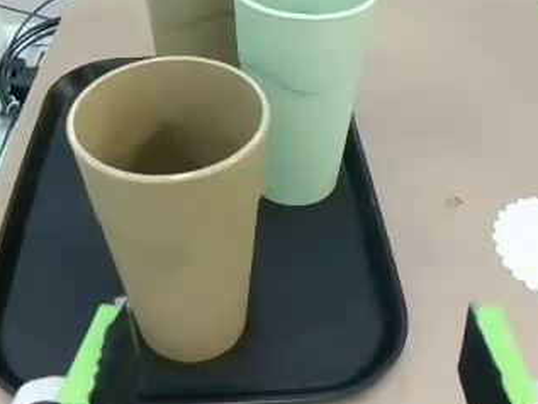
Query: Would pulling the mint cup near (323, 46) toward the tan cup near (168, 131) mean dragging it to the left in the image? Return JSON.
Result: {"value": "yes"}
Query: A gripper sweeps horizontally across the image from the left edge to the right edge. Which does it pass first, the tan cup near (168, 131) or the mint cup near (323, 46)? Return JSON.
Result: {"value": "the tan cup"}
